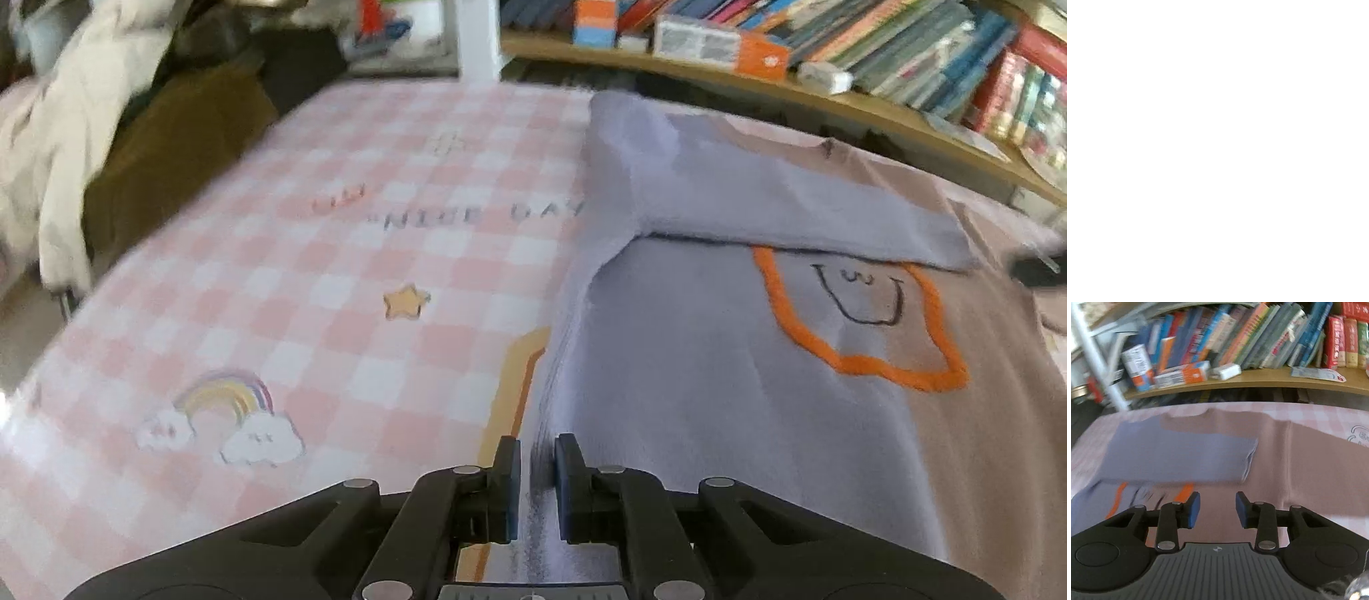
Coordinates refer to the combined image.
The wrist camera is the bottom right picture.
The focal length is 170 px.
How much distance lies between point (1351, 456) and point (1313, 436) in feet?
0.24

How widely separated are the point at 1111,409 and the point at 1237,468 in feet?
2.10

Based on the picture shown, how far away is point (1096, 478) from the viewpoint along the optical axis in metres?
0.29

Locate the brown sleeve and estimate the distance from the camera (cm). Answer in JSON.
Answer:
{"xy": [1336, 467], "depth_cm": 20.1}

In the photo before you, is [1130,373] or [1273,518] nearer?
[1273,518]

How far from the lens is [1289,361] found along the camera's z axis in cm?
35.1

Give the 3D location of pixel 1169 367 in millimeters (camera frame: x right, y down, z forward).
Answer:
(-146, -241, 439)

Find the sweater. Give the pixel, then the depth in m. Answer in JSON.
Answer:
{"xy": [1245, 467], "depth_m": 0.233}

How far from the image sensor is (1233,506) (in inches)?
7.82

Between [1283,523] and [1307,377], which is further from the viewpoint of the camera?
[1307,377]

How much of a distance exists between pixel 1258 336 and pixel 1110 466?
43.3 centimetres

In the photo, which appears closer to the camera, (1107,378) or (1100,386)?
(1107,378)

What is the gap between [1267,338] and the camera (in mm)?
316

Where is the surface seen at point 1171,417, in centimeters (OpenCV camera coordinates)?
(-11.1, -7.7, 37.8)

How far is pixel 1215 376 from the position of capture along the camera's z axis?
38.4cm

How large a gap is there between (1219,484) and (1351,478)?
7.34 inches

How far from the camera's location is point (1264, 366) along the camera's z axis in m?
0.37

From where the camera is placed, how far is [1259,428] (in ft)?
0.90

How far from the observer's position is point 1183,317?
32.2 centimetres
